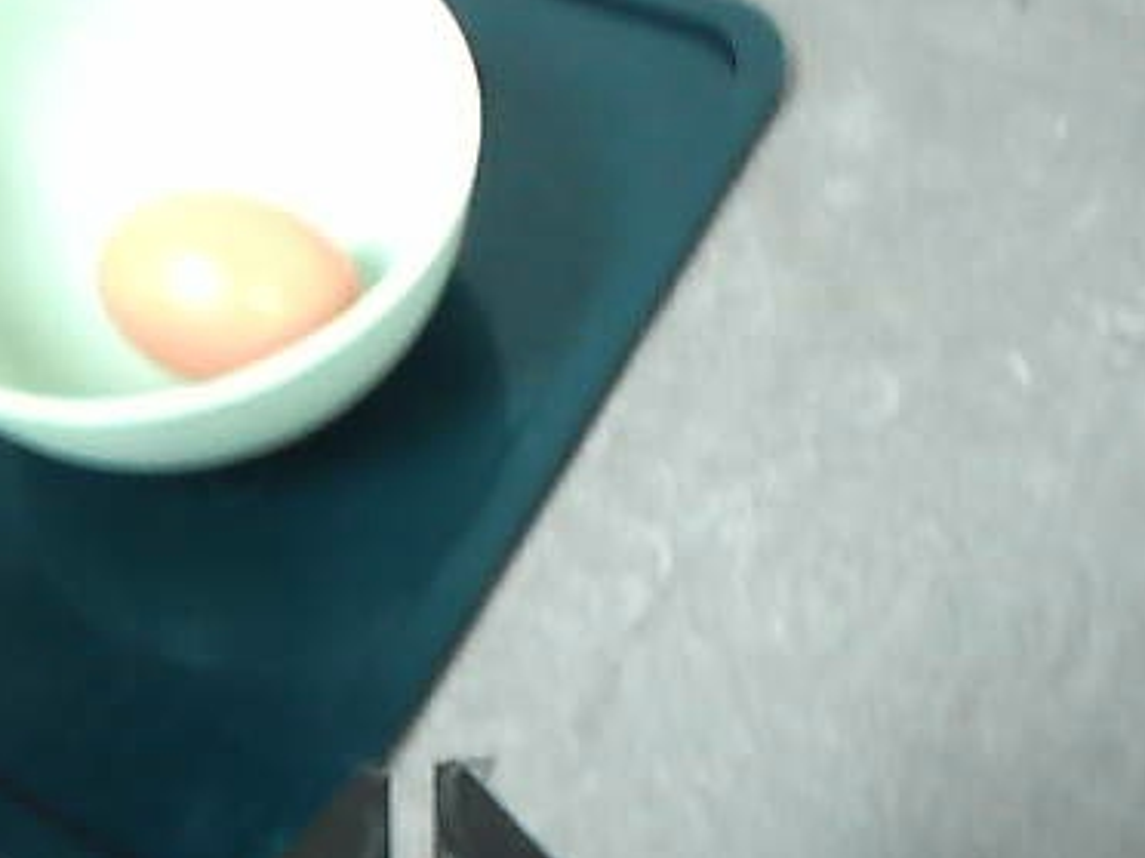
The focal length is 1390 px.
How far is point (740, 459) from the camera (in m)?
0.300
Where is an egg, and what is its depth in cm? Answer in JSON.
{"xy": [213, 281], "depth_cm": 28.3}
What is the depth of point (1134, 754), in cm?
26.0
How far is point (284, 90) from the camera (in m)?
0.327
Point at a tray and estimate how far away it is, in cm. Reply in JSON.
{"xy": [118, 681], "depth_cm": 28.7}
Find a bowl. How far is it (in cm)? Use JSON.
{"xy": [241, 50], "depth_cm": 32.6}
